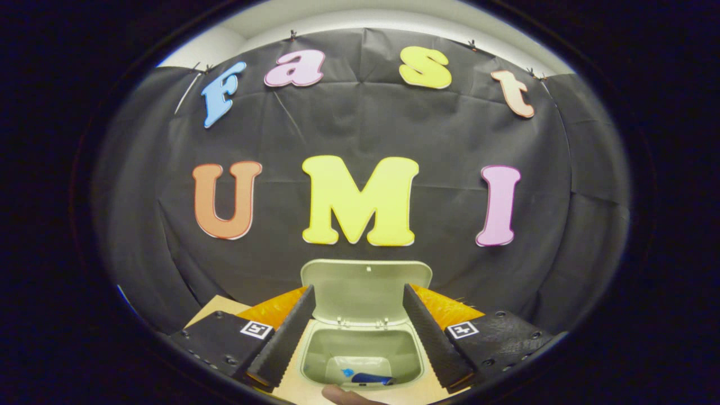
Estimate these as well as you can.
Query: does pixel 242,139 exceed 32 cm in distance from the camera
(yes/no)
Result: Yes.
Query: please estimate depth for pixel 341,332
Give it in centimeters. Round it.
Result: 27
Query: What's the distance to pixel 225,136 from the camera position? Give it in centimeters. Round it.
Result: 44
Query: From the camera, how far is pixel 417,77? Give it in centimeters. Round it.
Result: 41
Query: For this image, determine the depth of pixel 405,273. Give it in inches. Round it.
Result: 9
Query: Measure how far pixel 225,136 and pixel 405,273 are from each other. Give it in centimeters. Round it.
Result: 69
